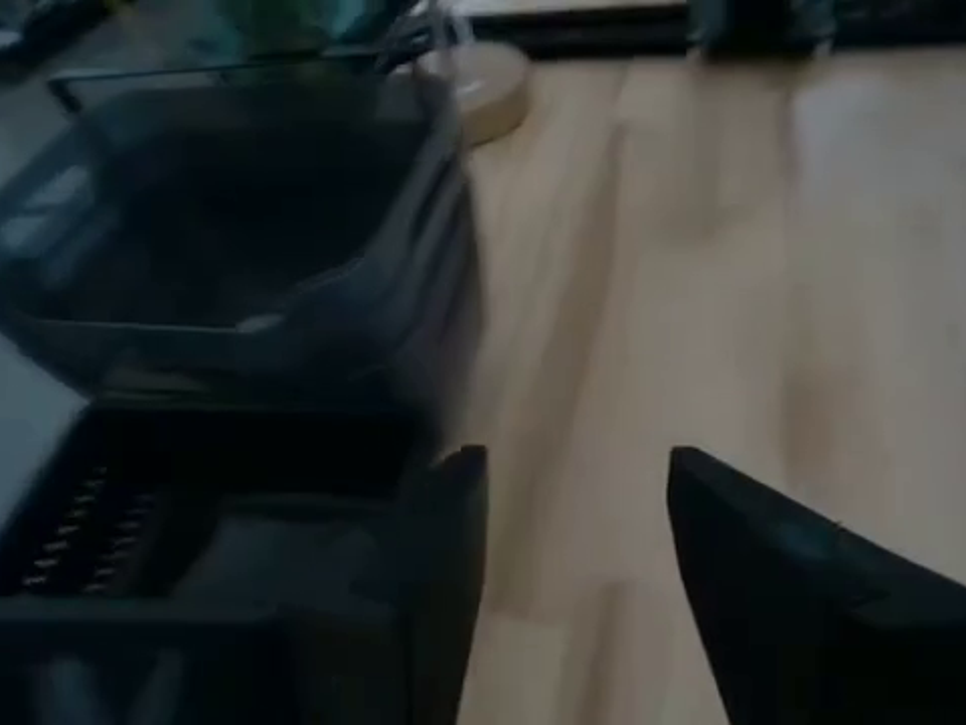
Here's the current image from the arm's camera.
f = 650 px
Compute the depth of the grey basket near column 246, row 242 in camera coordinates. I need it in mm.
415 mm

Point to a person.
I can't tell, because I don't see any person.

